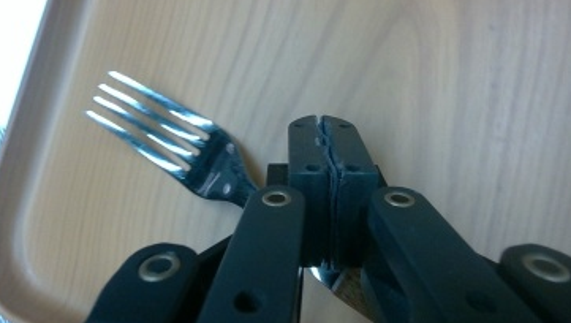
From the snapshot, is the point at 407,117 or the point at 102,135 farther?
the point at 102,135

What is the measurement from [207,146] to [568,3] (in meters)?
0.119

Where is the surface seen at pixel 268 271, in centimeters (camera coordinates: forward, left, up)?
(5.7, 0.3, -1.8)

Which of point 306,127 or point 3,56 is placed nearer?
point 306,127

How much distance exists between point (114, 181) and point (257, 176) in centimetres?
5.9

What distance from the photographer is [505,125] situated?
0.096m

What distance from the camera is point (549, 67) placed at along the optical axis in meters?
0.094

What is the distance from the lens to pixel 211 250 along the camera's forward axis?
7.1cm

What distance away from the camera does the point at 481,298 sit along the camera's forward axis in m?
0.051

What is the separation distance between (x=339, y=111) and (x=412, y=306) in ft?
0.220

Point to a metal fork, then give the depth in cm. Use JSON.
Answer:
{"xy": [166, 140], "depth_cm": 12.8}

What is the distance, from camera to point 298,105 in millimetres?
115

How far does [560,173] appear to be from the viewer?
3.55 inches

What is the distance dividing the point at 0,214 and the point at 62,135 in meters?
0.039

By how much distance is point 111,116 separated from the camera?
137mm

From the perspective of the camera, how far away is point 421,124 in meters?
0.102

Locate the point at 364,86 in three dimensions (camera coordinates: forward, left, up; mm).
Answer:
(109, -25, 24)

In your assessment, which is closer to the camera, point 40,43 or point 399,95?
point 399,95
